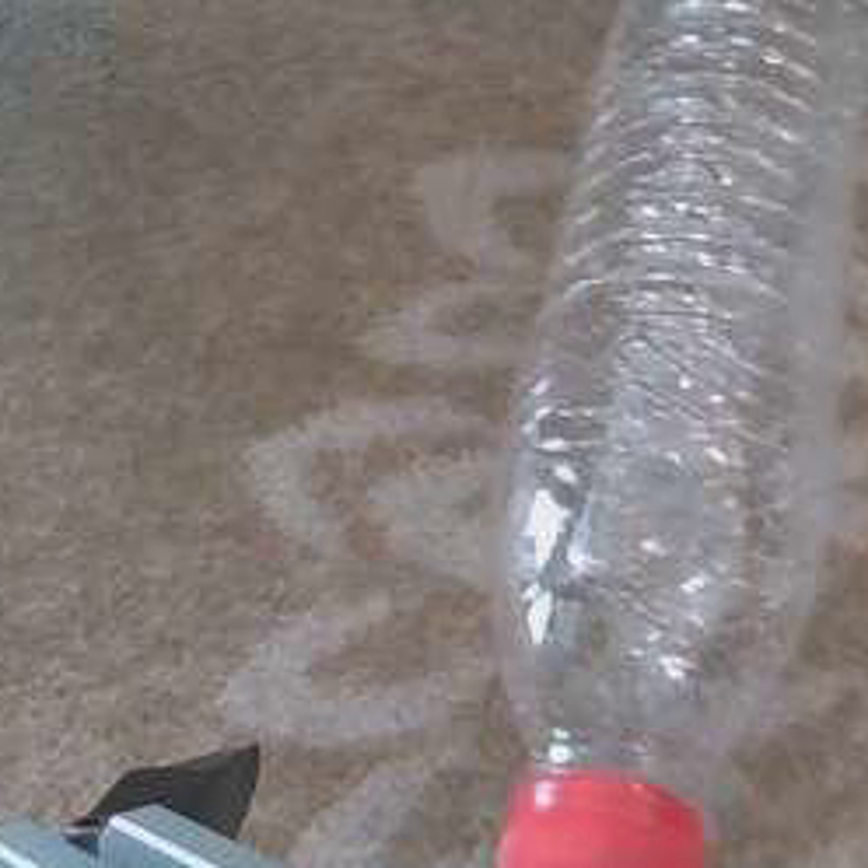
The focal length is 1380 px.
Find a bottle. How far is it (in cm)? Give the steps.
Position in the image: (670, 474)
Edge pixels: (515, 407), (833, 436)
Size in pixels = √((833 - 515)² + (436 - 407)²) = 319 px
True size ≈ 5.9 cm
Depth = focal length × true size / size in pixels = 1380 × 5.9 / 319 = 25.5 cm
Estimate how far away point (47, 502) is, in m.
0.32
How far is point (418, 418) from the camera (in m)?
0.32
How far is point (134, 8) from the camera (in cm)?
44.0
